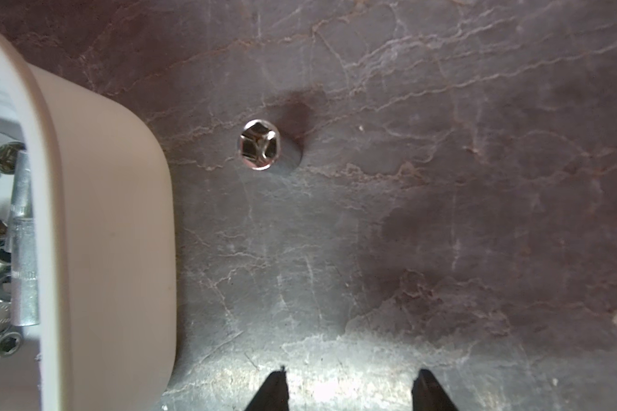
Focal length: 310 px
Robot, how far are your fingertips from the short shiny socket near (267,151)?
0.081 m from the fingertips.

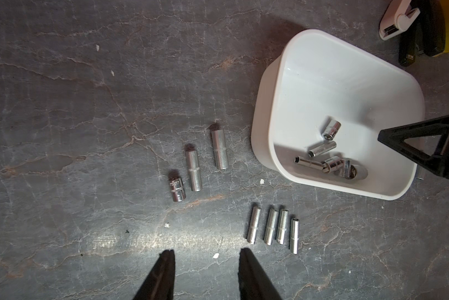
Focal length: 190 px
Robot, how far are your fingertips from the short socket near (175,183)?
0.135 m from the fingertips.

